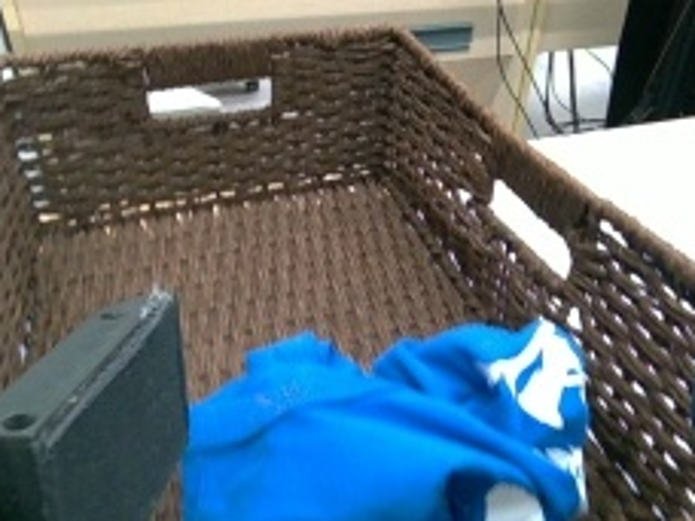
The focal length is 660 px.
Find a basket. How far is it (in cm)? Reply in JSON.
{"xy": [297, 208], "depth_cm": 47.1}
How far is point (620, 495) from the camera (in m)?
0.286
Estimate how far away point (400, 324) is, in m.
0.380
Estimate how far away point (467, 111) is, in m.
0.374
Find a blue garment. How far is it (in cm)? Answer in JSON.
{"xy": [361, 470], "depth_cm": 21.0}
